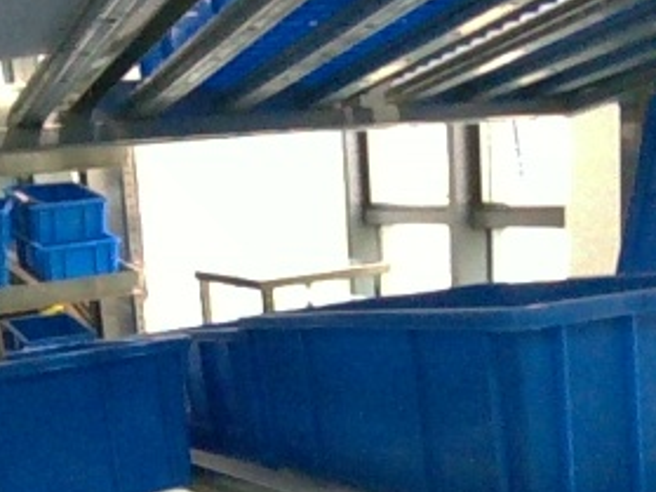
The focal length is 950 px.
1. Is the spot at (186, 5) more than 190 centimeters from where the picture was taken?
No
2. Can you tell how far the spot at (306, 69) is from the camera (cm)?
125.6 centimeters, roughly.
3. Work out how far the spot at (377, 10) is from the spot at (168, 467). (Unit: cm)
Estimated: 54.2 centimeters.
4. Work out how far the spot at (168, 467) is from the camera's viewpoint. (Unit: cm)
Looks like 103.2 centimeters.
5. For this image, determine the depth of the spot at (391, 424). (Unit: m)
That's 0.810 meters.
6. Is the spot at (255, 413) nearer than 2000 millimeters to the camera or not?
Yes
